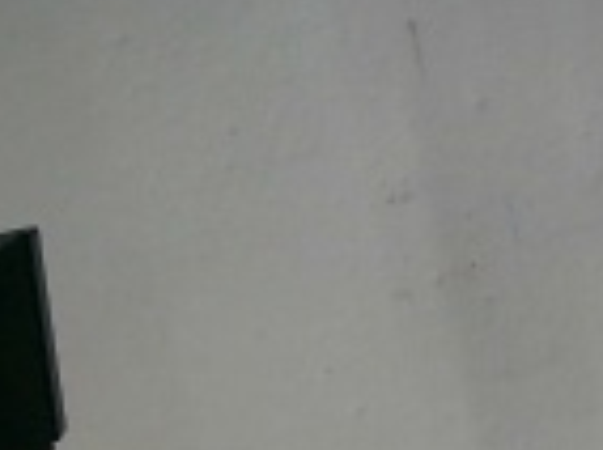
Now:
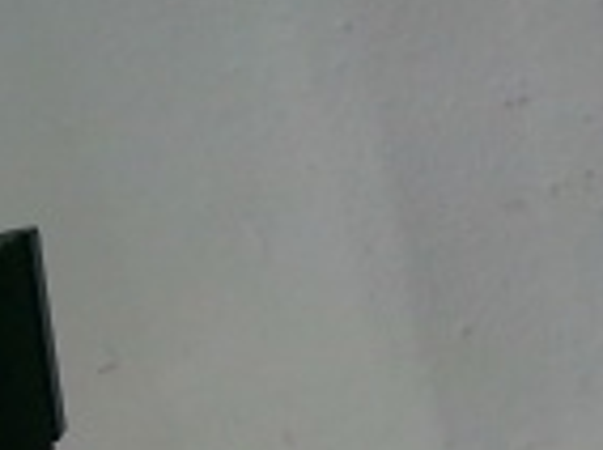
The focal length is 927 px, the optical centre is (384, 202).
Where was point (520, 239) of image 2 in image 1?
[408, 326]
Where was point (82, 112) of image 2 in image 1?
out of view
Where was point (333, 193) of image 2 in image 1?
[226, 282]
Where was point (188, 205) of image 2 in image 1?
[89, 293]
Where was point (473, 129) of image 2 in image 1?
[358, 224]
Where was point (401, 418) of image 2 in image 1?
out of view
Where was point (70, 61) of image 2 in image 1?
out of view
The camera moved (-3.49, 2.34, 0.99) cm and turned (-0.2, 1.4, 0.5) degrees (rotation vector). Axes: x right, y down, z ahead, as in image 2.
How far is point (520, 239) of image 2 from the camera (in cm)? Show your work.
In image 1: (408, 326)
Lens distortion: small
With the camera's turn undone = (408, 326) rotated by (0.2, -1.4, -0.5) degrees = (386, 323)
Parallax in x = 386 - 520 = -134 px
Pixels from centre = 386 - 384 = 2 px
Depth = (focal length · move right - pixels from centre · move ahead) / parallax = (927 · (-3.49) - 2 · 0.99) / (-134) = (-3235.23 - 1.98) / (-134) = -3237.21 / (-134) = 24.2 cm
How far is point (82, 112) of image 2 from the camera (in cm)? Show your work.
In image 1: out of view, so can't triangulate
Depth by eye ≈ 22.6 cm
